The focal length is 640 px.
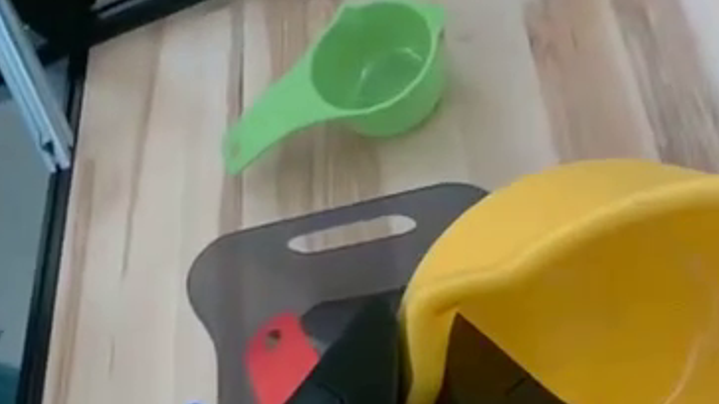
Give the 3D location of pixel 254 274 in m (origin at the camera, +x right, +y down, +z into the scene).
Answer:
(-0.060, 0.041, 0.359)

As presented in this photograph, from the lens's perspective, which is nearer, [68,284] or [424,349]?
[424,349]

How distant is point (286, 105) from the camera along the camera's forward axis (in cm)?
35.0

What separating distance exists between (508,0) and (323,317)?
205mm

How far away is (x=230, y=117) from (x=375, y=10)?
0.120 m

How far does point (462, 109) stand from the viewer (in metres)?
0.351

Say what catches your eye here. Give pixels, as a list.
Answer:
- yellow cup [678,333]

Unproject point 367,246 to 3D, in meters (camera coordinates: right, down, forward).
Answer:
(0.004, 0.024, 0.339)

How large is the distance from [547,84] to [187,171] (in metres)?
0.225

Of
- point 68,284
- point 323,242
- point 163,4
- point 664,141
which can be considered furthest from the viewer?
point 163,4

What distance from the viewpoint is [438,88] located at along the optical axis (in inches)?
13.46

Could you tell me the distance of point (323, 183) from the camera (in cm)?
36.6

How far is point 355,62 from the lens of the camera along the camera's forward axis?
37.3cm

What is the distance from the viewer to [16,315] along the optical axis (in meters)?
0.429

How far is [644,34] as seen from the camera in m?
0.328

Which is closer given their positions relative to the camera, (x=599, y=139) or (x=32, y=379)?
(x=599, y=139)

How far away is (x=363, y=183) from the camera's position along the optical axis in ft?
1.168

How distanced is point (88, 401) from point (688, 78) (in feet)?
1.204
